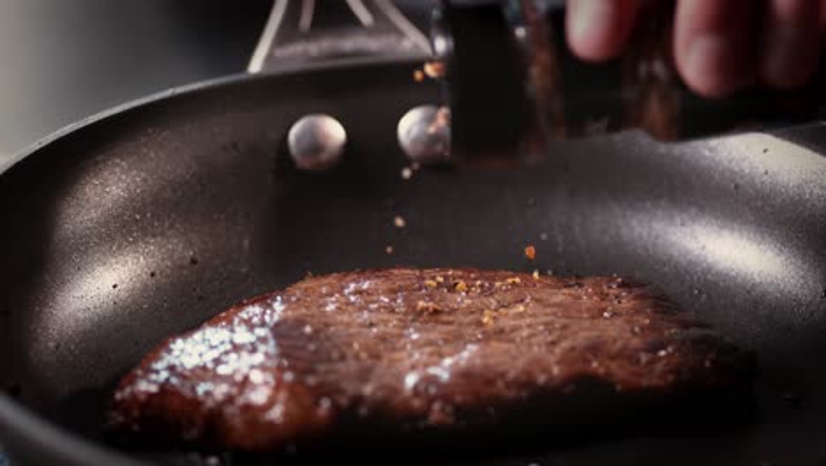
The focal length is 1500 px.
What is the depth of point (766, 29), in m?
0.331
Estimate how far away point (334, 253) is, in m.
0.475
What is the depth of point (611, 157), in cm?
49.4
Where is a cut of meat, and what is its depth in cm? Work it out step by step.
Position in the image: (424, 359)
Edges: (122, 380), (742, 353)
Size in the image = √((742 - 122)² + (380 - 353)²) = 621 px
True size ≈ 16.0 cm
Distance from the camera = focal length · true size / size in the image = 1500 · 16.0 / 621 = 38.6 cm
